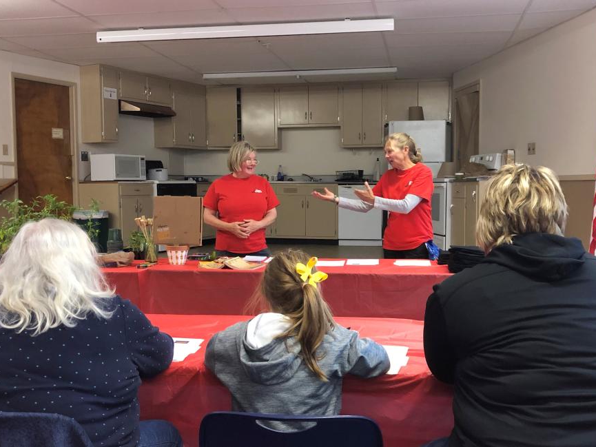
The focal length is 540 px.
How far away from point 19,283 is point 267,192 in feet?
7.59

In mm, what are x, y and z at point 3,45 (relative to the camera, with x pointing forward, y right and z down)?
(5903, -3180, -1925)

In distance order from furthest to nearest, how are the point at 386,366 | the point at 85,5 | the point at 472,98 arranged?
the point at 472,98 > the point at 85,5 > the point at 386,366

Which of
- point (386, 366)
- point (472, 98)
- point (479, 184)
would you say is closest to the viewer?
point (386, 366)

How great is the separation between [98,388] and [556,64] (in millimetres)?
5334

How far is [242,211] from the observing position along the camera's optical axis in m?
3.40

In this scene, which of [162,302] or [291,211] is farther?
[291,211]

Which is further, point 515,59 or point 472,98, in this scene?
point 472,98

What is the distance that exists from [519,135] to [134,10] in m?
4.17

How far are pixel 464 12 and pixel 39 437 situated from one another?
4.80 m

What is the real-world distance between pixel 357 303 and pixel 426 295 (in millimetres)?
366

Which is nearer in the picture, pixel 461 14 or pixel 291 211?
pixel 461 14

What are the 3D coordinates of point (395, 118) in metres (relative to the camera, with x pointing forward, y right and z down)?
(8.26, 1.48, -1.60)

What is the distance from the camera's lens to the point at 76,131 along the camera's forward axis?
7063mm

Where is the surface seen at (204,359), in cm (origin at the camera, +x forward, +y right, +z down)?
(158, -27, 40)

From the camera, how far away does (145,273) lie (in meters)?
3.05

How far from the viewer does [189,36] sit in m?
5.25

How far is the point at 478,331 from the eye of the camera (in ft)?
3.96

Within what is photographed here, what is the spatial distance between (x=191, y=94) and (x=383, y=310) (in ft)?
21.0

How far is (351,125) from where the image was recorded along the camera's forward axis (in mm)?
8466

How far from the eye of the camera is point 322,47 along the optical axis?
6098mm

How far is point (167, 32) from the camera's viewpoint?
526cm

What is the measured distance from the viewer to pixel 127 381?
1348 millimetres
